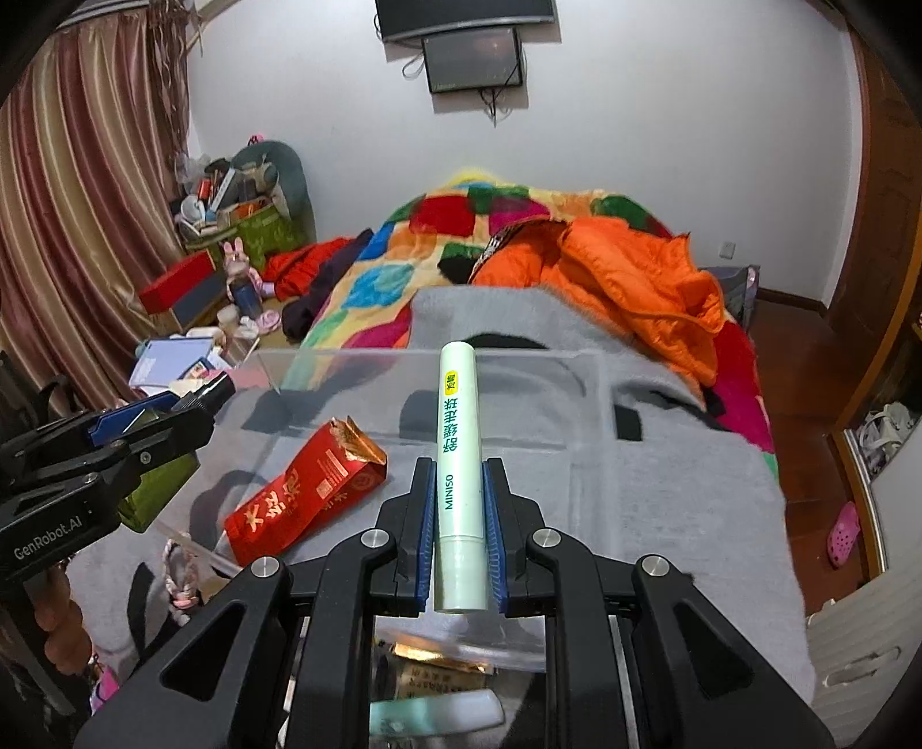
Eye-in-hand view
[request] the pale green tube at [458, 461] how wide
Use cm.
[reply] 1.4 cm.
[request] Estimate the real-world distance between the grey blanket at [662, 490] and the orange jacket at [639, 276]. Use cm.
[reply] 30.4 cm.
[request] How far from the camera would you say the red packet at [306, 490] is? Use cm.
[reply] 21.5 cm.
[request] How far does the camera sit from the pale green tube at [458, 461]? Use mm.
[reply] 109 mm.
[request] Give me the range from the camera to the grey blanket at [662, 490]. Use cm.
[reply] 19.0 cm.
